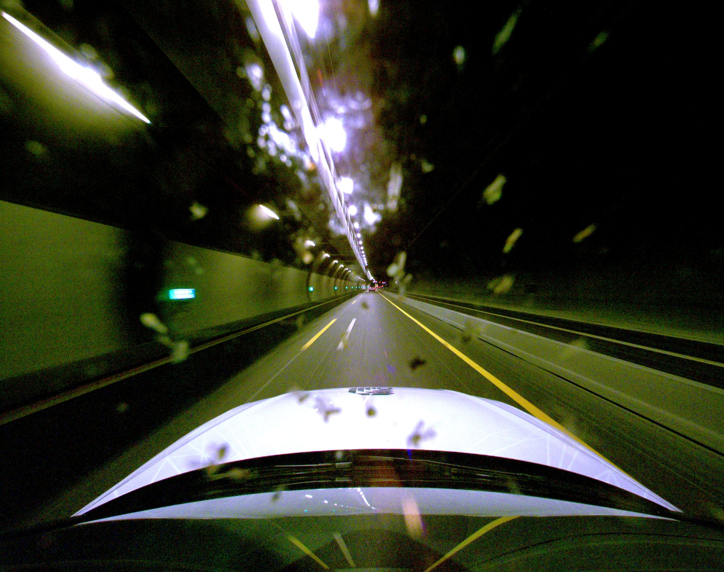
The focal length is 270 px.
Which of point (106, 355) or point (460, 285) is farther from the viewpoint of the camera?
point (460, 285)

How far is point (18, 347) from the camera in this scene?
15.8 feet

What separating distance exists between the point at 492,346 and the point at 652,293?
8231mm

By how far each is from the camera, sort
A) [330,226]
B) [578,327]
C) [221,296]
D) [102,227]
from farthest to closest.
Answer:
[330,226] > [221,296] > [578,327] > [102,227]

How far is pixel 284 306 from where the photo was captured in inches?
768

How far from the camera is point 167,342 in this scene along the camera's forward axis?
25.3 ft

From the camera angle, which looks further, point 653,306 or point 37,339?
point 653,306

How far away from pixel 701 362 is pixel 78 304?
41.7 feet

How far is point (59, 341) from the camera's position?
17.8 feet

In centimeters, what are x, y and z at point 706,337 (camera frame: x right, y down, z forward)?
(903, 139, 721)

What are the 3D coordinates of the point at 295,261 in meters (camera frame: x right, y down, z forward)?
(-5.63, -1.78, 21.15)

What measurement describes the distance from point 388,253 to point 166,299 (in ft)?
153

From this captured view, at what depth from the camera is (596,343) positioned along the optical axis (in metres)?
6.88

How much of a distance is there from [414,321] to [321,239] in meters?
14.4

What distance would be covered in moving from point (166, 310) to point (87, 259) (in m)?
2.72

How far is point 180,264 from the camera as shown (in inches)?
355

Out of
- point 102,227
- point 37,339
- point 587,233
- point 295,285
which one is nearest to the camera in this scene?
point 37,339

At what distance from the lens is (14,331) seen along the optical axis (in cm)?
481

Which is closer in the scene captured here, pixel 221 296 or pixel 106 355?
pixel 106 355

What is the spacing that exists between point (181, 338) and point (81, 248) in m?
3.36

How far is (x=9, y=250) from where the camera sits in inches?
187

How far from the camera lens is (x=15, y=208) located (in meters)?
4.68

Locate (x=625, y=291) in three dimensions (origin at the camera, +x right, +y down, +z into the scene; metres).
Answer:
(10.58, 0.30, 11.10)
